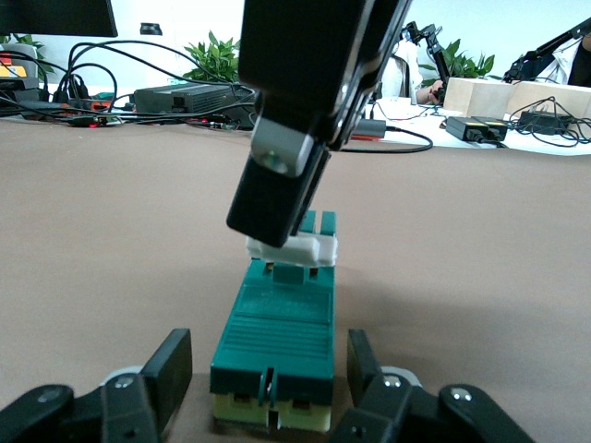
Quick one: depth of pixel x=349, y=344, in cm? approximately 14.6 centimetres
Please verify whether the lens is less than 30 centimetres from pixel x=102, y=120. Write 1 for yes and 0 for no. 0
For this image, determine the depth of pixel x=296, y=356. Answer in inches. approximately 5.1 inches
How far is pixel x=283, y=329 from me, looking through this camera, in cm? approximately 14.0 centimetres
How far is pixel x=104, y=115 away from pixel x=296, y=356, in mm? approximately 646 millimetres
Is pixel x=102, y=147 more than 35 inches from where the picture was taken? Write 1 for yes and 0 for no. 0
